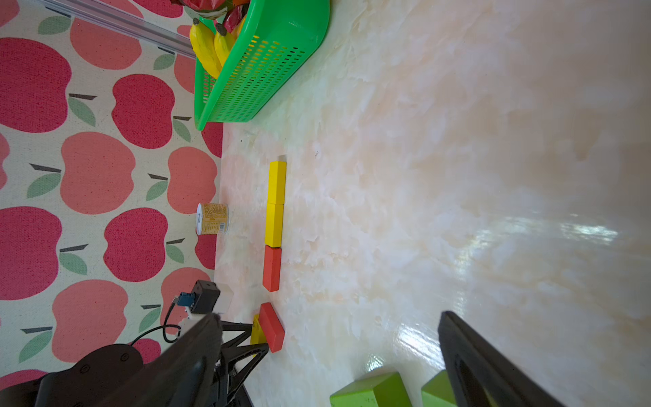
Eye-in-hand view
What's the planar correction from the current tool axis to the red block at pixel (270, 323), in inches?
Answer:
left by 3.3, down by 8.4
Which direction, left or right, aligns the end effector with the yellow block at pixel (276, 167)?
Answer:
left
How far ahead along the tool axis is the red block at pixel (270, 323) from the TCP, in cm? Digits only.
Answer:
15.9
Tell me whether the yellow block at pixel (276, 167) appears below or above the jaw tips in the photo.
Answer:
Above.
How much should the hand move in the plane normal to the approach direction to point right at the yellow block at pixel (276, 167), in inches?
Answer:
left by 3.0, down by 1.0
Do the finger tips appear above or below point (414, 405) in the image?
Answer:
Above.
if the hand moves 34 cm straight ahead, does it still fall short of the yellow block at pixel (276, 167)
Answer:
No.
